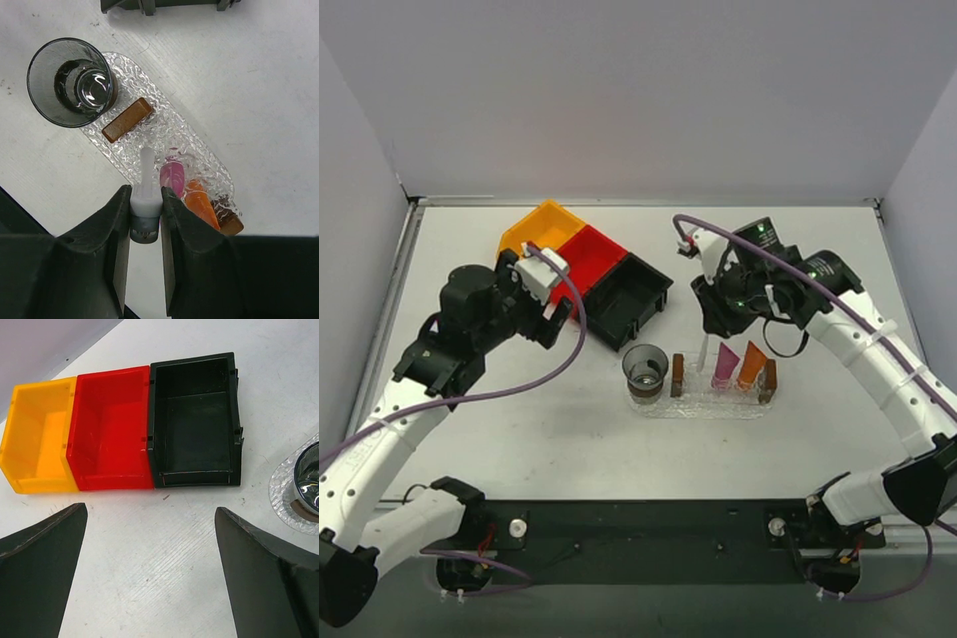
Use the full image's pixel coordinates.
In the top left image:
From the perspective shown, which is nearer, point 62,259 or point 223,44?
point 62,259

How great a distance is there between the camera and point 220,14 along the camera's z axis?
332 millimetres

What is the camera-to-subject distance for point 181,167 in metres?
0.357

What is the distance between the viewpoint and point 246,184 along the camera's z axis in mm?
379

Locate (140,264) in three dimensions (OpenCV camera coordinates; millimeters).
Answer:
(-31, 165, 410)

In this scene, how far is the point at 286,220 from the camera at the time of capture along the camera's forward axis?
1.279 feet

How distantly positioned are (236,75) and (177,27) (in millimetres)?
99

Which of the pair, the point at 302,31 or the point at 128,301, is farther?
the point at 128,301

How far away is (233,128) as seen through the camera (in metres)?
0.363

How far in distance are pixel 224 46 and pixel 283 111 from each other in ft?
0.387

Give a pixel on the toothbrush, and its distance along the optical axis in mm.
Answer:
(147,169), 142 mm

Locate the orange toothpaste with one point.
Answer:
[202,208]

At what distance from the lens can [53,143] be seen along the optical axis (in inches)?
14.60

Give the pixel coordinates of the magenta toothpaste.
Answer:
(172,177)

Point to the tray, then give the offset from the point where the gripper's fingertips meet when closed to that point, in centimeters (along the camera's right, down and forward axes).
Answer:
[168,126], offset (2.0, -6.3, 21.0)

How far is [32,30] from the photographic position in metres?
0.339

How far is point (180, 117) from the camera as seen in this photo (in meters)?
0.358

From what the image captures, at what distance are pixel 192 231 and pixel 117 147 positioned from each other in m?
0.297

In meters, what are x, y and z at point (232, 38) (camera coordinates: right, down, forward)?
(0.094, -0.156, 0.338)

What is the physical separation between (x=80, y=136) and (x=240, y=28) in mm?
256

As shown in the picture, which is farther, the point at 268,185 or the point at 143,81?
the point at 268,185
